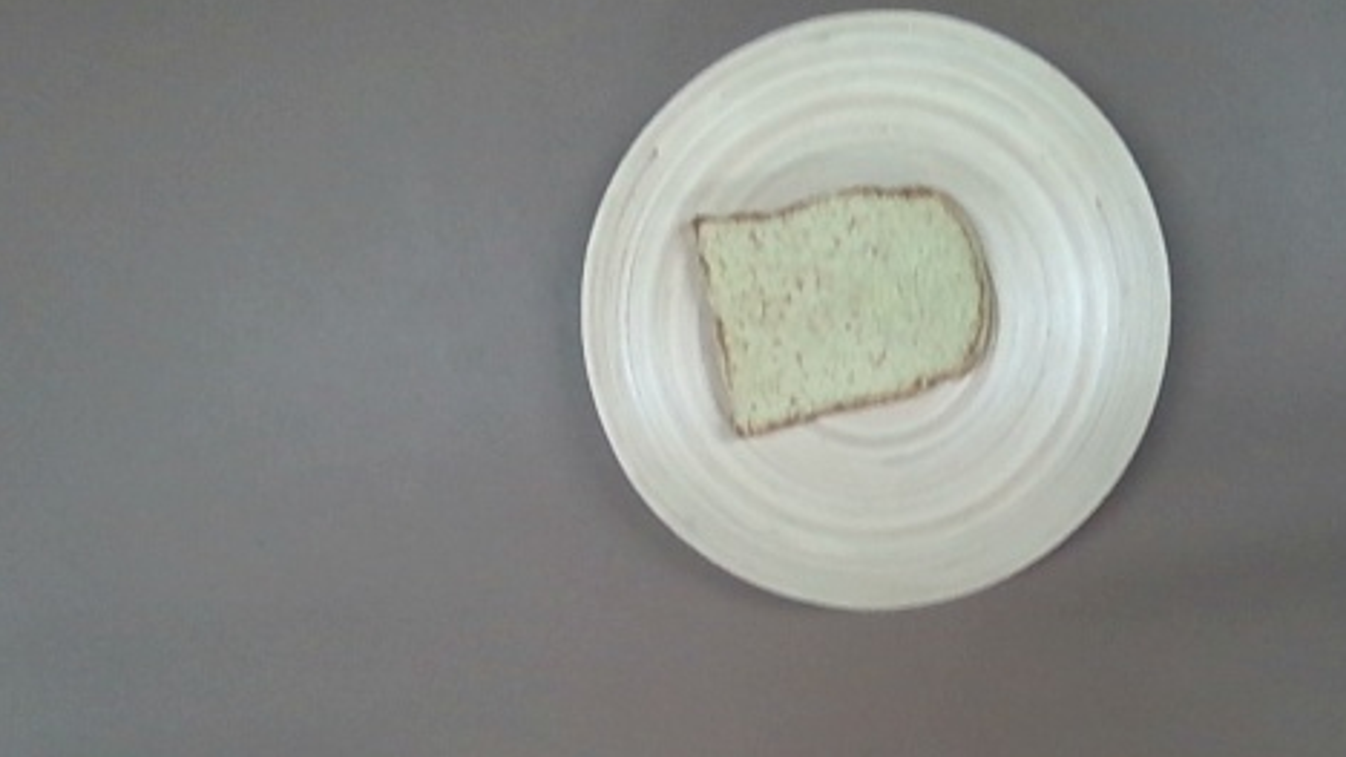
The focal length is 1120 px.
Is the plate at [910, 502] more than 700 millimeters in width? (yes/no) No
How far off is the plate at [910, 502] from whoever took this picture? That's 605 millimeters.
